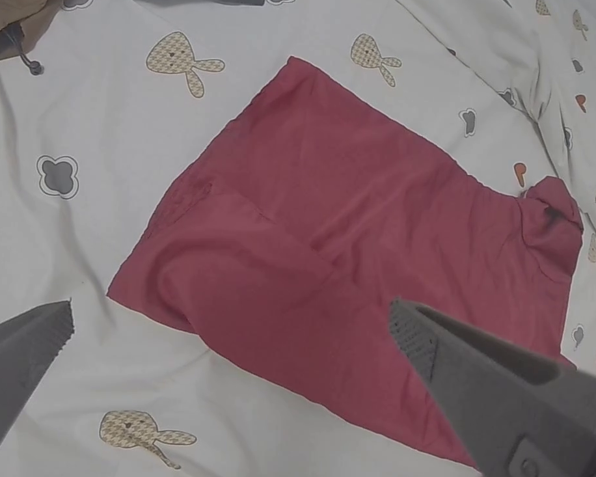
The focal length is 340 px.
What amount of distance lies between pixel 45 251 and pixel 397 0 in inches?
23.45

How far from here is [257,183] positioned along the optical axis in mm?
330

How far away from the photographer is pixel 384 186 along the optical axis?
38.4 centimetres

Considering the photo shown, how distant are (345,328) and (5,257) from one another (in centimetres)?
32.1

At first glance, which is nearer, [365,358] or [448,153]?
[365,358]

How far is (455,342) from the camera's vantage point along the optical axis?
79mm

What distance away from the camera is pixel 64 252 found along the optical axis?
0.811ft

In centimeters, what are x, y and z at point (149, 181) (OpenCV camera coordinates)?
(-14.0, -5.0, 29.8)

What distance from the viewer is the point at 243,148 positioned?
0.326 m

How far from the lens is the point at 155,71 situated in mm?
303

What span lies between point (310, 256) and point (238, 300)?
8.0cm

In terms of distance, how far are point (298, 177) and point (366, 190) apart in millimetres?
80

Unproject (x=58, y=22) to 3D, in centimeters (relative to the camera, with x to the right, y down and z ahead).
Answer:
(-26.0, -22.7, 25.7)

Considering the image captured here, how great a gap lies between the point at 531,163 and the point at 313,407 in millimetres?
519

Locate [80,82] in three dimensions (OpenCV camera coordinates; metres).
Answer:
(-0.220, -0.149, 0.270)

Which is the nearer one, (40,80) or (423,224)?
(40,80)

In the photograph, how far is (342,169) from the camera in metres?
0.370

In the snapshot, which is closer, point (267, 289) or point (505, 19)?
point (267, 289)

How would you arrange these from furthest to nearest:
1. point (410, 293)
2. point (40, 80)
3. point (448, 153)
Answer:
1. point (448, 153)
2. point (410, 293)
3. point (40, 80)

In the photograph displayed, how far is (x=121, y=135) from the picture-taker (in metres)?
0.287

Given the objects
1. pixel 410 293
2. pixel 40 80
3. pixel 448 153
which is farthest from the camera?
pixel 448 153

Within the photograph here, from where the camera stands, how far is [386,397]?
0.362m

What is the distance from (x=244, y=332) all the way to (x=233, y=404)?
0.243 feet
